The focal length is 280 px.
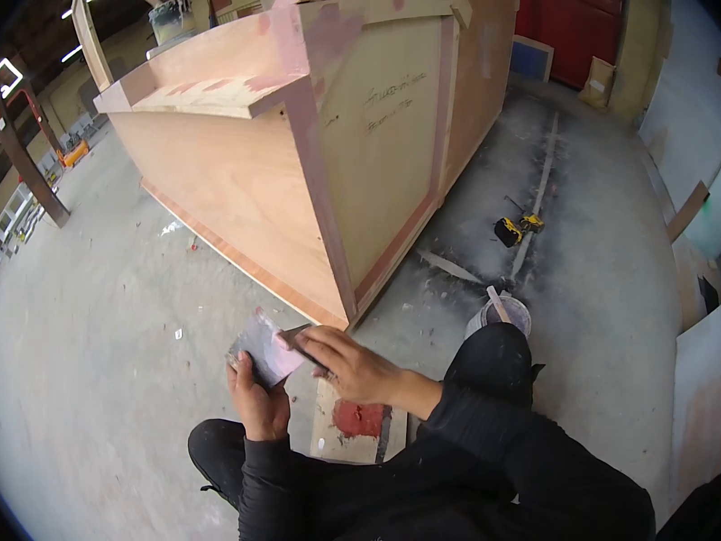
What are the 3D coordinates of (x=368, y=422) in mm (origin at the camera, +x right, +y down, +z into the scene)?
(22, 454, 747)

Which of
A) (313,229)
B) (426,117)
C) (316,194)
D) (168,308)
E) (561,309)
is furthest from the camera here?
(168,308)

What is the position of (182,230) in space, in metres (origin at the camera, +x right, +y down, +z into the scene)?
(-0.956, -0.212, 1.268)

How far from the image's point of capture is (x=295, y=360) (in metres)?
0.363

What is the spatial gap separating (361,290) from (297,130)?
0.566 meters

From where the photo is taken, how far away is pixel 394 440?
2.308 feet

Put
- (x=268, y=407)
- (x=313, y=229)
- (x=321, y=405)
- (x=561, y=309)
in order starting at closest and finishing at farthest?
(x=268, y=407)
(x=313, y=229)
(x=321, y=405)
(x=561, y=309)

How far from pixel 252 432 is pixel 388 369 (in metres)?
0.215

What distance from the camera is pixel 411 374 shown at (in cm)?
38.0

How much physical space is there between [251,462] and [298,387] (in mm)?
544

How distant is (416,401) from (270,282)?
72.8cm

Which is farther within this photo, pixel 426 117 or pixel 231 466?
pixel 426 117

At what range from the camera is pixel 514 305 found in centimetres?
73.2

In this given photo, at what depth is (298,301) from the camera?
35.45 inches

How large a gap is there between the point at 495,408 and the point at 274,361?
322 mm

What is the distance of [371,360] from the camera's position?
1.233 ft

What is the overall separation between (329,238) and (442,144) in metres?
0.592

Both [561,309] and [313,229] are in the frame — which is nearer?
[313,229]

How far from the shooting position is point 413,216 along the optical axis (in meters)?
0.970

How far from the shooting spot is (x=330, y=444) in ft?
2.351

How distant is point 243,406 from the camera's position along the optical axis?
12.44 inches

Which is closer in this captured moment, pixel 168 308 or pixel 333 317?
pixel 333 317

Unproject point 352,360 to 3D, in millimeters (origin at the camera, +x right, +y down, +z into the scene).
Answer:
(-11, 120, 356)
